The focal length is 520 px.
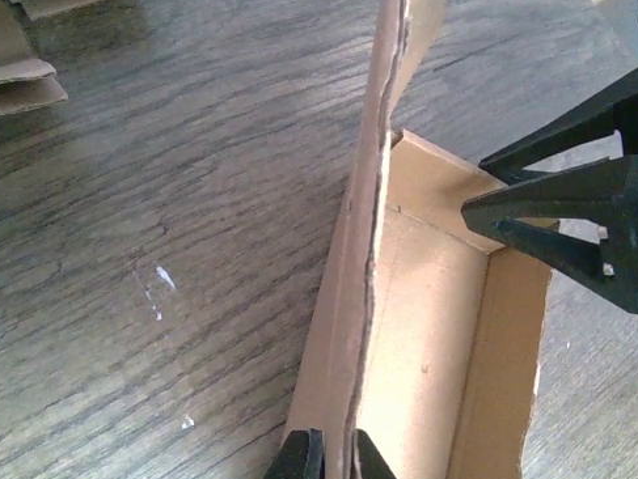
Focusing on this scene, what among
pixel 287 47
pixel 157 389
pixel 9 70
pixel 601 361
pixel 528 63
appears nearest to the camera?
pixel 9 70

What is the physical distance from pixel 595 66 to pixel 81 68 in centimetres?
31.6

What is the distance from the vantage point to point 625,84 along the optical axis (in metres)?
0.194

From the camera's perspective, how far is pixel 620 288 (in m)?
0.189

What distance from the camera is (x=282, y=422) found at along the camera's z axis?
22.9cm

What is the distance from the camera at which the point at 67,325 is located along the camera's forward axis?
0.208 metres

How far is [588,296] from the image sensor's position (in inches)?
12.11

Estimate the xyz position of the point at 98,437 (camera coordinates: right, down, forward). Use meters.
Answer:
(-0.089, 0.080, 0.203)

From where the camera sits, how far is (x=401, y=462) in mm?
241

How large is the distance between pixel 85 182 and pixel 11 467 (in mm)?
117

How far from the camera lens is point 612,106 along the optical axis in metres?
0.194

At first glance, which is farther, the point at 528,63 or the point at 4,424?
the point at 528,63

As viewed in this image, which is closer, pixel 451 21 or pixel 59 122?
pixel 59 122

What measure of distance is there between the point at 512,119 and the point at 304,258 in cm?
16.2

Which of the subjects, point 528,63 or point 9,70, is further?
point 528,63

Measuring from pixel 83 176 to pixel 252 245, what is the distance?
0.078 meters

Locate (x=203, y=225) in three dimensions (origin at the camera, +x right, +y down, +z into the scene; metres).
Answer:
(-0.052, -0.006, 0.235)

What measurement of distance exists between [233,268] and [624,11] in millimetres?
172

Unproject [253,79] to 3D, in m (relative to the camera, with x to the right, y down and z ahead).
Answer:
(-0.032, -0.079, 0.259)

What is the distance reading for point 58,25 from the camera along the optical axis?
232 mm

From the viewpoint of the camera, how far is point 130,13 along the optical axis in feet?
0.800

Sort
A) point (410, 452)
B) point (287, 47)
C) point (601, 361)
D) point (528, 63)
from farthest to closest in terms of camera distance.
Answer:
point (528, 63), point (601, 361), point (287, 47), point (410, 452)

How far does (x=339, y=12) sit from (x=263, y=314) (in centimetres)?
16.9
